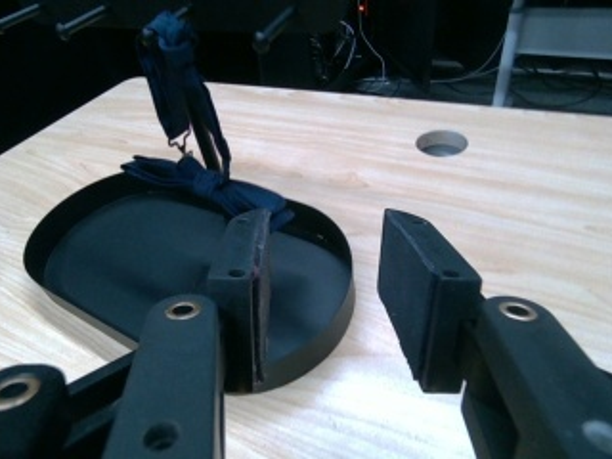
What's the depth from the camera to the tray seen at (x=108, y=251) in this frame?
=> Roughly 36.6 cm.
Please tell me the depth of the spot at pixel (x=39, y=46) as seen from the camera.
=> 96.4 cm.
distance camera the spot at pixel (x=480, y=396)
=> 7.2 cm from the camera.
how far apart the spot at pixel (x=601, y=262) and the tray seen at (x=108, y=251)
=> 38.6 cm or so.
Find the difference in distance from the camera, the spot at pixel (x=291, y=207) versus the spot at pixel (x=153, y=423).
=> 28.7 cm behind.
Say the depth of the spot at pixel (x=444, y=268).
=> Maybe 7.7 cm.
